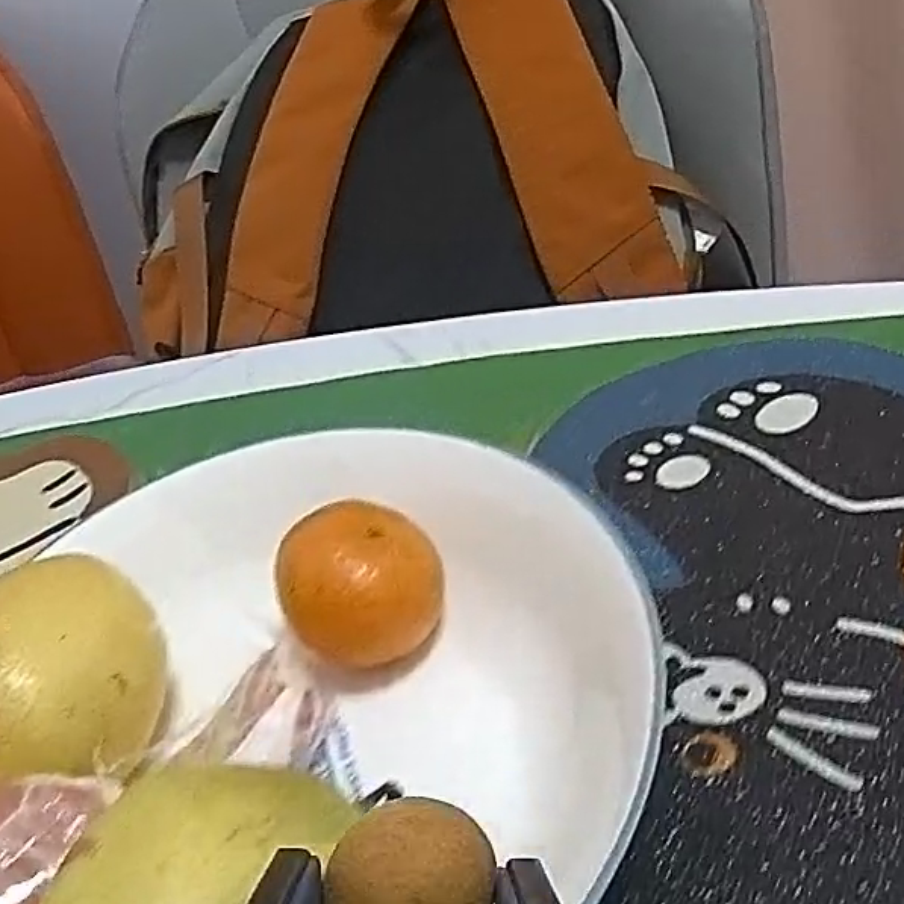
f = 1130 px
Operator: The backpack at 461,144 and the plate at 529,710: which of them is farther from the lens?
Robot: The backpack is farther.
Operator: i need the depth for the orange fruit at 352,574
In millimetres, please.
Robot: Maybe 274 millimetres.
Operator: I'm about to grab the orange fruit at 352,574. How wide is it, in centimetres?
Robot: I'd put it at 4.2 centimetres.
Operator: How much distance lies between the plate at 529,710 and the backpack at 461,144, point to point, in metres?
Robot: The distance is about 0.447 metres.
